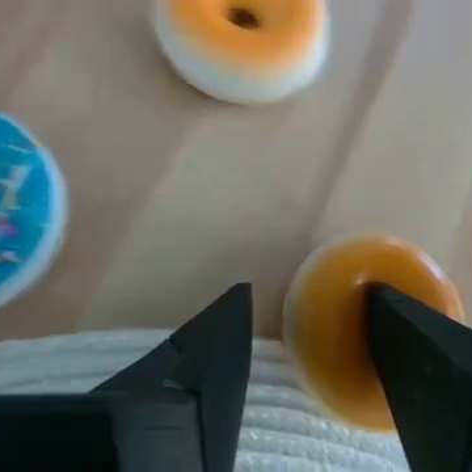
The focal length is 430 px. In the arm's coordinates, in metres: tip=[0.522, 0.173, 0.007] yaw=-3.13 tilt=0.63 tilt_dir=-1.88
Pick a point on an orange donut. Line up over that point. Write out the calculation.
Orange donut: pixel (352, 342)
Going straight down, the gripper lands at: (319, 306)
Gap right in the picture ~ 0.007 m
Gap up in the picture ~ -0.009 m
Picture right, in the arm's axes = (cos(yaw), sin(yaw)) = (cos(-3.13), sin(-3.13)) = (-1.000, -0.012)
Picture up, in the arm's axes = (-sin(yaw), cos(yaw)) = (0.012, -1.000)
Move = gap right * picture right + gap up * picture up = 0.007 * (-1.000, -0.012) + (-0.009) * (0.012, -1.000) = (-0.007, 0.009) m
New position = tip + move = (0.522, 0.173) + (-0.007, 0.009) = (0.515, 0.182) m
Length of the move = sqrt((-0.007)**2 + 0.009**2) = 0.011 m
Already lined up (within 0.02 m)? 0.011 < 0.02, so yes
